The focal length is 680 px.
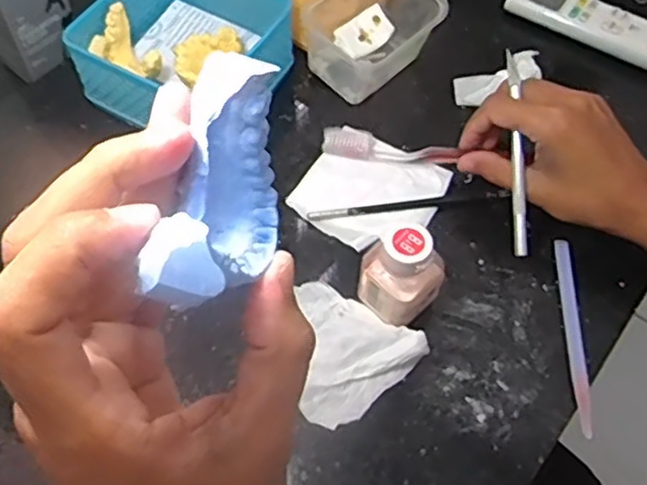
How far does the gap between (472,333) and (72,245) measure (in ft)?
1.09

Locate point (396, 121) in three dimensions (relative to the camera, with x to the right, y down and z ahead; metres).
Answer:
(0.058, -0.097, 0.543)

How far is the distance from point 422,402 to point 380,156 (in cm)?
18.8

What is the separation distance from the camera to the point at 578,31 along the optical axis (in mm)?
607

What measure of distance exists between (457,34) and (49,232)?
494 millimetres

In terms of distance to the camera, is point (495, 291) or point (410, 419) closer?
point (410, 419)

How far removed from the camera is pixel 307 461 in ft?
1.30

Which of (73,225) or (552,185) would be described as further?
(552,185)

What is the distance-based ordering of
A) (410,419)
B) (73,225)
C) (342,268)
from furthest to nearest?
(342,268), (410,419), (73,225)

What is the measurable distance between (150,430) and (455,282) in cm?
31.8

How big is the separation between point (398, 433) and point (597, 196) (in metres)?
0.20

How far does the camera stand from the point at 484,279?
462 millimetres

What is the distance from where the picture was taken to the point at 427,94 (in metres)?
0.56

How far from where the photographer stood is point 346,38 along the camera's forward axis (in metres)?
0.55

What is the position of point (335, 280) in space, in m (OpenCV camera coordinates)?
(0.008, 0.025, 0.451)

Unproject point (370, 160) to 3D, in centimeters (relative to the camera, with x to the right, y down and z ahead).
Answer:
(3.5, -6.2, 50.7)

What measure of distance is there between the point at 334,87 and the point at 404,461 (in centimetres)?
29.7

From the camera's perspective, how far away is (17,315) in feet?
0.48

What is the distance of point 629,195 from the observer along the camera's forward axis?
0.43 metres

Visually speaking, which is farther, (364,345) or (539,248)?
(539,248)

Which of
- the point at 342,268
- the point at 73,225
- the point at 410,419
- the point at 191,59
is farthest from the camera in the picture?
the point at 191,59

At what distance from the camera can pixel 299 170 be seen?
51.4 centimetres

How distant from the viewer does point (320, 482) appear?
1.283ft
